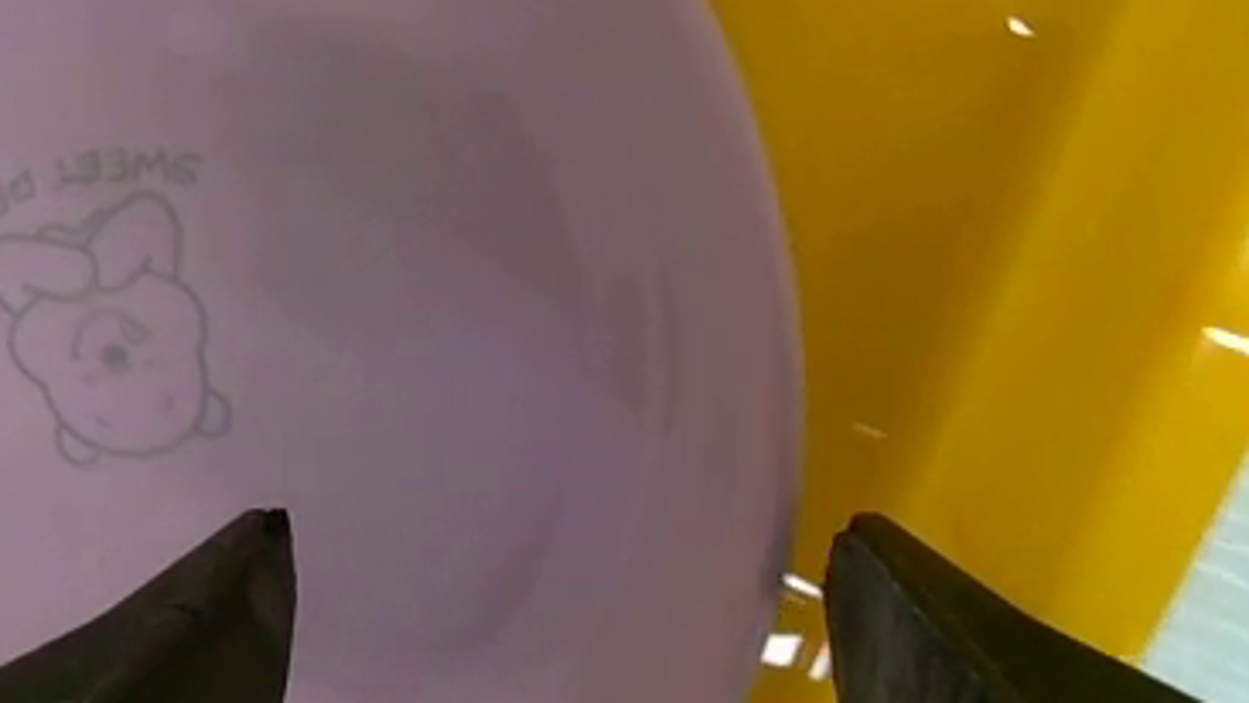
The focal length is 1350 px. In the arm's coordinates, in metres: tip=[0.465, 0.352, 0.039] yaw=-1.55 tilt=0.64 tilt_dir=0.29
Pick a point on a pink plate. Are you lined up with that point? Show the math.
Pink plate: at (93, 87)
Where the gripper would land, going straight down: (600, 463)
Error right in the image ≈ -0.070 m
Error up in the image ≈ 0.047 m
Image right, in the arm's axes = (cos(yaw), sin(yaw)) = (cos(-1.55), sin(-1.55)) = (0.021, -1.000)
Image up, in the arm's axes = (-sin(yaw), cos(yaw)) = (1.000, 0.021)
Move = error right · image right + error up · image up = -0.070 · (0.021, -1.000) + 0.047 · (1.000, 0.021) = (0.046, 0.071) m
Target = tip + move = (0.465, 0.352) + (0.046, 0.071) = (0.511, 0.423) m
Distance to move = √(0.046² + 0.071²) = 0.085 m
Lined up (within 0.02 m)? 0.085 ≥ 0.02, so no
